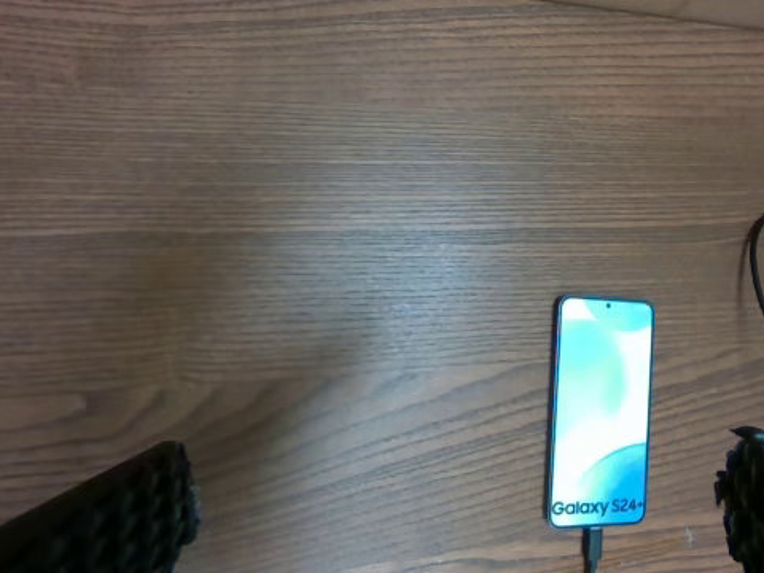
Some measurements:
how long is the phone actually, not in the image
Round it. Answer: 6 inches
